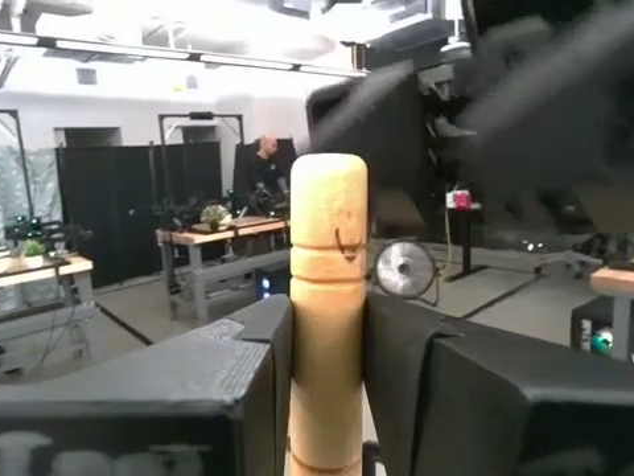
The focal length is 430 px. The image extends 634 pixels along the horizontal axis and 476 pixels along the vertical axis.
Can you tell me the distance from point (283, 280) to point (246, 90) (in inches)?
105.98

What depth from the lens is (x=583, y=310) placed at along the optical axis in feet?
7.43

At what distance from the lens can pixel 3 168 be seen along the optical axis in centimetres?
349.7

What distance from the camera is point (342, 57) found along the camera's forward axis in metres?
5.45

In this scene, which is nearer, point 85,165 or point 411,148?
point 411,148

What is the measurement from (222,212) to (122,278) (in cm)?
186.0

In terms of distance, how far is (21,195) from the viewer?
3.60m

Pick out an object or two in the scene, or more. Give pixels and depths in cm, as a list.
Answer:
- wooden handle (325, 384): 9.4 cm

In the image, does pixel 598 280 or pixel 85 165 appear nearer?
pixel 598 280

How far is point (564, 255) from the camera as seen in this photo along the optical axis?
4.47m

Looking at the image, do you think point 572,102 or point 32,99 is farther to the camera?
point 32,99

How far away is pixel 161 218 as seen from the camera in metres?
3.62

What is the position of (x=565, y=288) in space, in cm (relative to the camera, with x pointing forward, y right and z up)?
(391.2, 215.5, -44.5)

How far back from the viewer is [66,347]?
312.6cm

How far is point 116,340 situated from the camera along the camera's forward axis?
3.36 m

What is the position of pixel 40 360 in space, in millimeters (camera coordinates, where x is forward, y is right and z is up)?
(2987, -2061, -911)

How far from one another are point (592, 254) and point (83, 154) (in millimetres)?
5194

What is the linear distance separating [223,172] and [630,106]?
4917 mm
